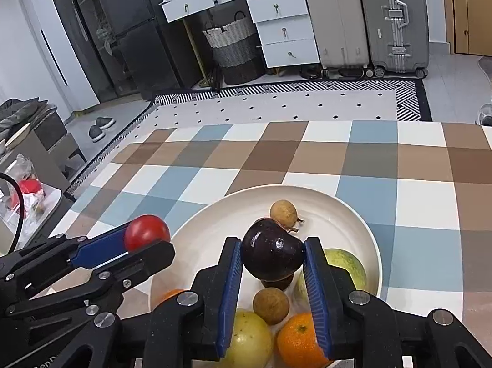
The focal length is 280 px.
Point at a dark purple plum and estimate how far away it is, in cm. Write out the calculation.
Position in the image: (273, 249)
Opposite edges: (244, 234), (296, 271)
Size in pixels = sqrt((296 - 244)**2 + (271 - 234)**2) = 64 px
True size ~ 2.9 cm
Depth = focal length * true size / size in pixels = 280 * 2.9 / 64 = 12.7 cm
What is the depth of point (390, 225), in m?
0.266
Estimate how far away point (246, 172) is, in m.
0.388
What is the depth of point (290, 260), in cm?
12.3
